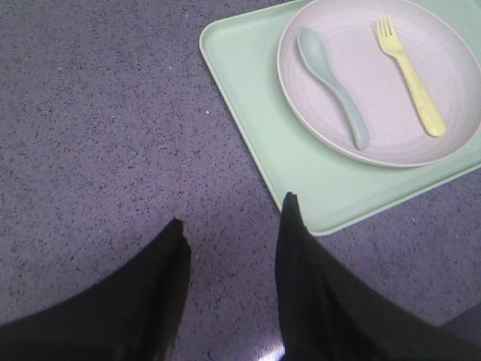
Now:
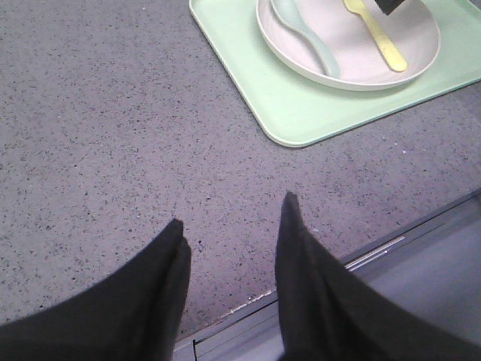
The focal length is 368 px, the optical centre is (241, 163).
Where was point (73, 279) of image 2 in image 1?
out of view
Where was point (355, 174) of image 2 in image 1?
[381, 267]
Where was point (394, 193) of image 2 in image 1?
[422, 293]
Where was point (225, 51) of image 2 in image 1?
[239, 105]
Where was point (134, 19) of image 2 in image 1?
[136, 59]
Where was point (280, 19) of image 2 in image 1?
[302, 62]
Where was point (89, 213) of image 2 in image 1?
hidden
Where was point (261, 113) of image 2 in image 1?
[279, 190]
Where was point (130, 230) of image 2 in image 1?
hidden
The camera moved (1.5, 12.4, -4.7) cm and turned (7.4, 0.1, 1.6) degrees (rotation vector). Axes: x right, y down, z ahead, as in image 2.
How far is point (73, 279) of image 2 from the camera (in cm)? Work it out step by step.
Same point in image 1: out of view, so can't triangulate
Depth ≈ 29.4 cm
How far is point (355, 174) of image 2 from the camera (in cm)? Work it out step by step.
Same point in image 1: (381, 267)
Lens distortion: small
With the camera's turn undone = (381, 267) rotated by (-7.4, -0.1, -1.6) degrees = (390, 316)
Parallax in y = 316 - 174 = 142 px
Pixels from centre = 316 - 163 = 153 px
Depth = (focal length × move down - pixels from centre × move ahead) / parallax = (368 × 12.4 - 153 × (-4.7)) / 142 = (4563.2 - (-719.1)) / 142 = 5282.3 / 142 = 37.2 cm
